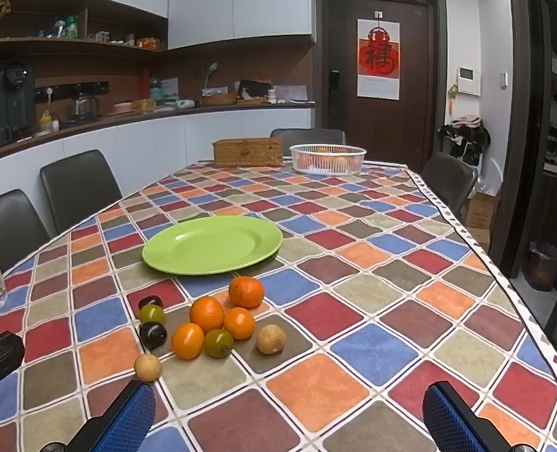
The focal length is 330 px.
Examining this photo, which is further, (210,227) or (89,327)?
(210,227)

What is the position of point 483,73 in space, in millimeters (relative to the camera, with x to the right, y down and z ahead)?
(1476, -1217, 1904)

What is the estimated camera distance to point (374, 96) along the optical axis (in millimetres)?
2386

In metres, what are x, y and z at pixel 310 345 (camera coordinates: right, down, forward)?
(0.031, 0.115, 0.302)

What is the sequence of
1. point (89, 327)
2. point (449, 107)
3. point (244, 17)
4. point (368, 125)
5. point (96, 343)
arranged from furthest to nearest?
point (368, 125), point (449, 107), point (244, 17), point (89, 327), point (96, 343)

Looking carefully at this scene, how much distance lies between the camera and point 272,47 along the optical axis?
220.3cm

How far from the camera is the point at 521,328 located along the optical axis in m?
0.304

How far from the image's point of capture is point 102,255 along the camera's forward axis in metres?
0.521

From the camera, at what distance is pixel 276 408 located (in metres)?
0.229

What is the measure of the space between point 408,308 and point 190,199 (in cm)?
61.7

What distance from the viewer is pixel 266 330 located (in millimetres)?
288

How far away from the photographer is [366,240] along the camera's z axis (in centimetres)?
54.0

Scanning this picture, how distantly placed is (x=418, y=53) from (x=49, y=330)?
2780mm

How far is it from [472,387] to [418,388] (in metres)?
0.056

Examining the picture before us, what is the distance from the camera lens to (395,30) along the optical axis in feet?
7.088

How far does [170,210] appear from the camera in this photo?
0.737 meters

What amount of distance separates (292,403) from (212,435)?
7.0 cm

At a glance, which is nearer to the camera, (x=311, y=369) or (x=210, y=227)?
(x=311, y=369)

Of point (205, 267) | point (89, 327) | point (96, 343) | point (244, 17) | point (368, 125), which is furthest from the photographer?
point (368, 125)

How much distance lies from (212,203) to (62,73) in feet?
5.175

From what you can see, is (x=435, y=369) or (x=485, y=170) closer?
(x=435, y=369)

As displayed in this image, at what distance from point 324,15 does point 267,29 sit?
1.926 ft

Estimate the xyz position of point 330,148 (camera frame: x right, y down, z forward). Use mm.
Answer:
(193, -298, 1205)
